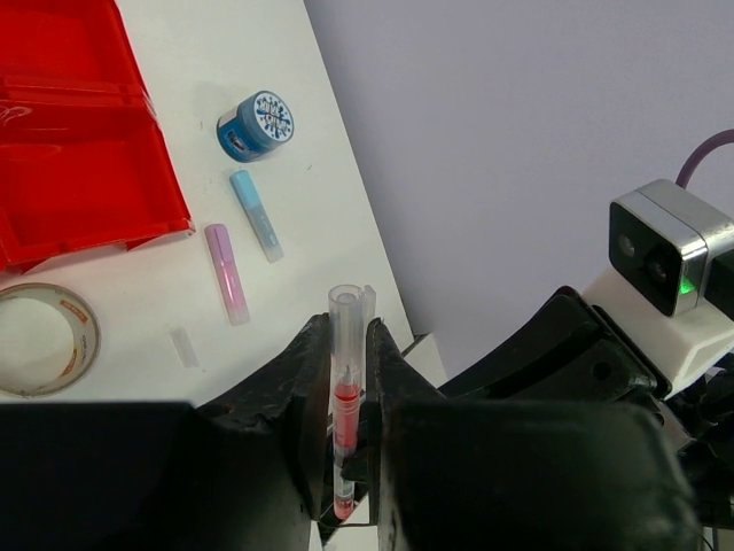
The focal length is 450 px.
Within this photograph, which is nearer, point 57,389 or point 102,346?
point 57,389

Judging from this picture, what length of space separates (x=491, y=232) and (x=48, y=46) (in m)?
0.602

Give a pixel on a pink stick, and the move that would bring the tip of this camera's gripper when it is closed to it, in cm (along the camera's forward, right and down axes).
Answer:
(226,272), offset (35.9, -15.3, -2.5)

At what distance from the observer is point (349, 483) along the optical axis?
0.197m

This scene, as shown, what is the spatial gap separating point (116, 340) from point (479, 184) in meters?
0.549

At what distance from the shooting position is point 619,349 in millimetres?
175

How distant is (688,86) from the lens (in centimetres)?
54.5

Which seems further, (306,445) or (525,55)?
(525,55)

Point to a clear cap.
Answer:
[344,312]

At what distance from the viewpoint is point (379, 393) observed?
8.5cm

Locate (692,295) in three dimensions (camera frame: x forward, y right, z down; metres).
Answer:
(0.170, 0.124, 0.006)

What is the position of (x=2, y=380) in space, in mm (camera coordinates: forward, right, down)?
(339, -277, 77)

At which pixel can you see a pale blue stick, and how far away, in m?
(256,216), 0.556 m

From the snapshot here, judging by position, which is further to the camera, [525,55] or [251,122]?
[525,55]

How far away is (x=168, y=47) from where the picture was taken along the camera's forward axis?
0.514 metres

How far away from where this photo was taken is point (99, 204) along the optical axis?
417 mm

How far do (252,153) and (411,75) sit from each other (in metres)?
0.321

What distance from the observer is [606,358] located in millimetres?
174

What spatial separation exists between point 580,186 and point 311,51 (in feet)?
1.537

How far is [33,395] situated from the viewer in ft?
1.101

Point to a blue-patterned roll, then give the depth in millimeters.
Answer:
[257, 124], 508 millimeters

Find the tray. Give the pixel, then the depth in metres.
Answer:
[69, 172], 0.403 metres
